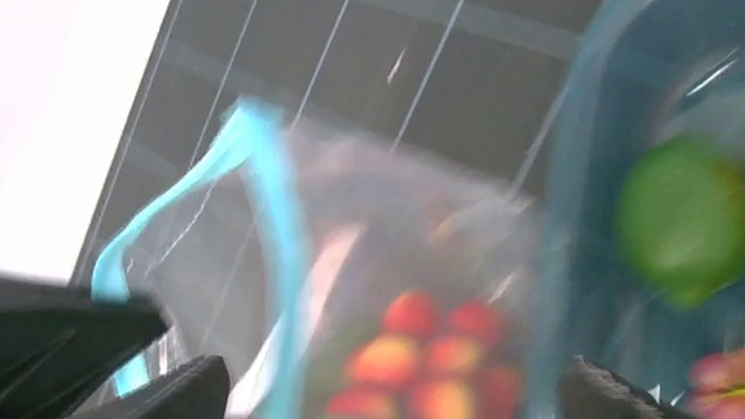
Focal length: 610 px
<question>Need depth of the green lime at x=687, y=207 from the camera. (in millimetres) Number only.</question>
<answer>297</answer>
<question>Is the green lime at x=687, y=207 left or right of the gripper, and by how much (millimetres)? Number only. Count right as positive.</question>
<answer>+142</answer>
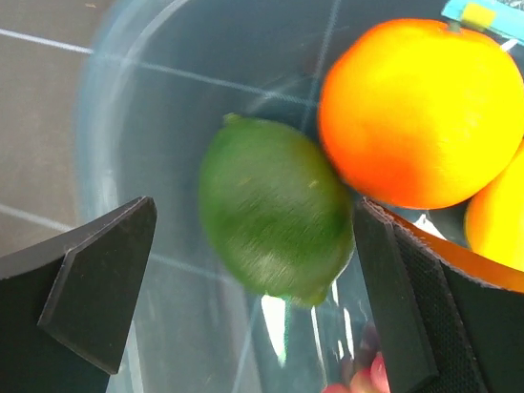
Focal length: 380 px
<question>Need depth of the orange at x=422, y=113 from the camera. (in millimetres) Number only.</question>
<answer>130</answer>
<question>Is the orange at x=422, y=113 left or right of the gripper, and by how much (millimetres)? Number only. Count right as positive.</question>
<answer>+60</answer>
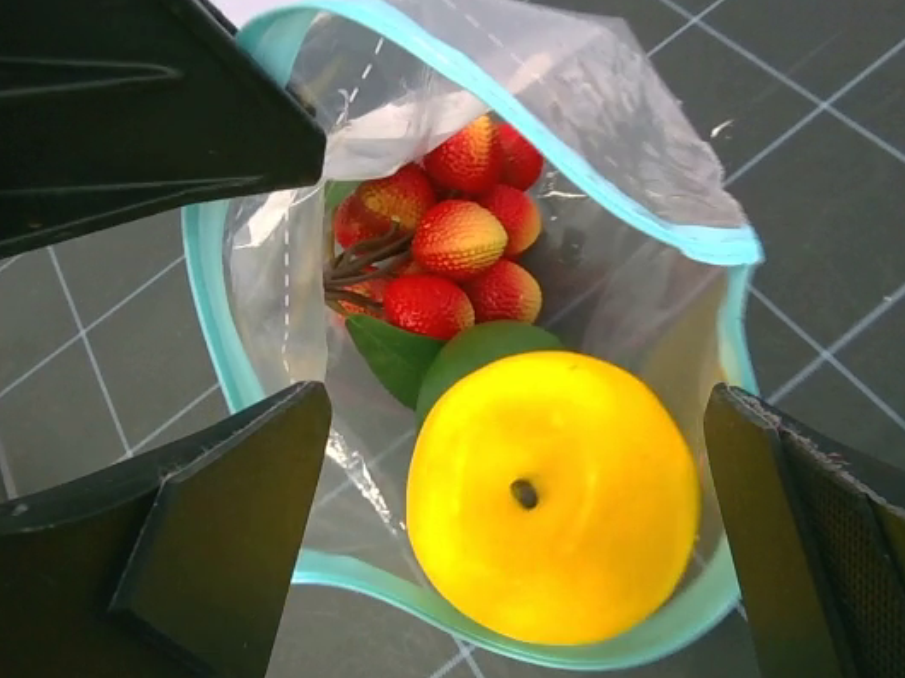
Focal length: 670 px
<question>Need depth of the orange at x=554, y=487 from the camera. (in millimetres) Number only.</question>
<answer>166</answer>
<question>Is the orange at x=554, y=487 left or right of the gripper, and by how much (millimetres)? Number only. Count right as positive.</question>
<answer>+10</answer>
